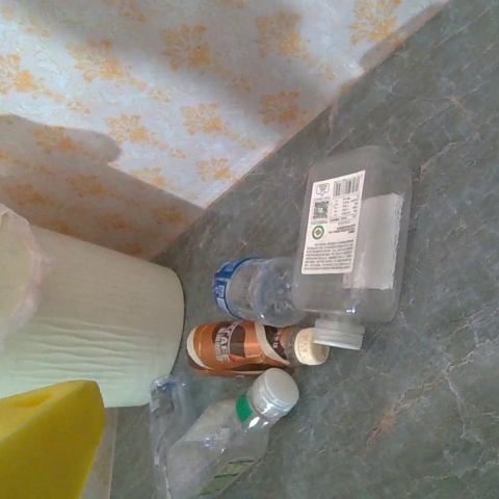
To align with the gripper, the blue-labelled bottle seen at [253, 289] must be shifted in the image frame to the right.
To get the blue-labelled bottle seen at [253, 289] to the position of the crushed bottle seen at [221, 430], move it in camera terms 3.0 centimeters to the left, 13.1 centimeters down and 1.0 centimeters forward.
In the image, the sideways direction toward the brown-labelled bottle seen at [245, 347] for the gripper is left.
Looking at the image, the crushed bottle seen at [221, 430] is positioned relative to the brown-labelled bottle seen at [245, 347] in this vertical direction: down.
